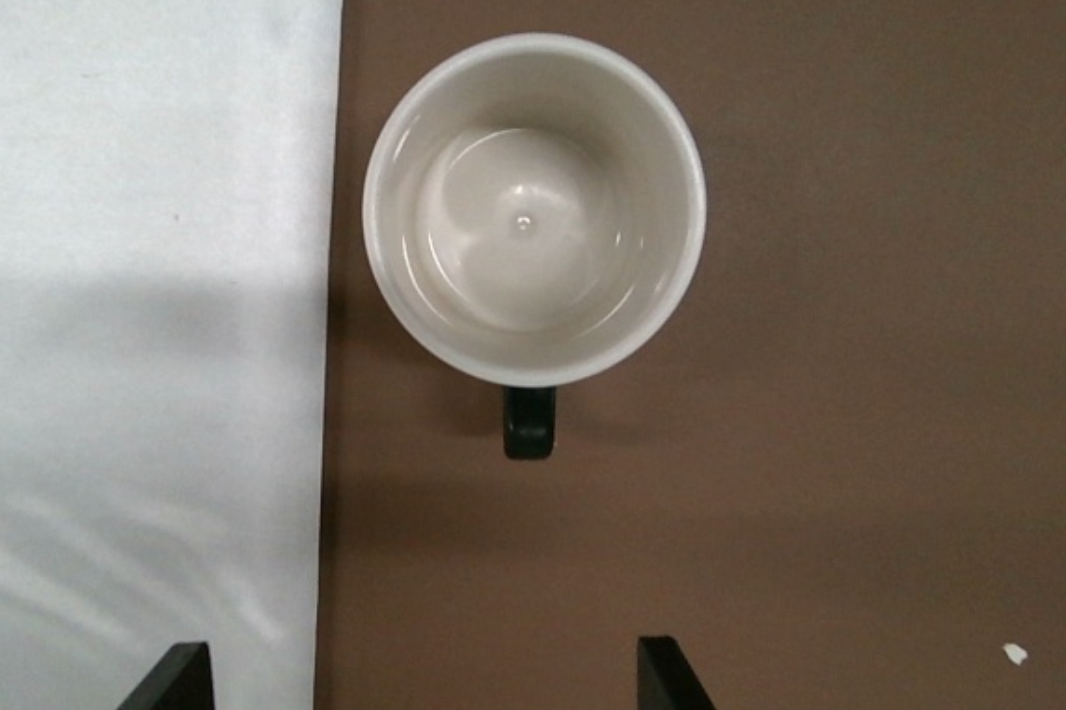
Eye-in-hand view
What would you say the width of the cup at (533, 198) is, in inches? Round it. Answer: Approx. 4 in
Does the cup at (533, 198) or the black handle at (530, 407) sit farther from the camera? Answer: The cup
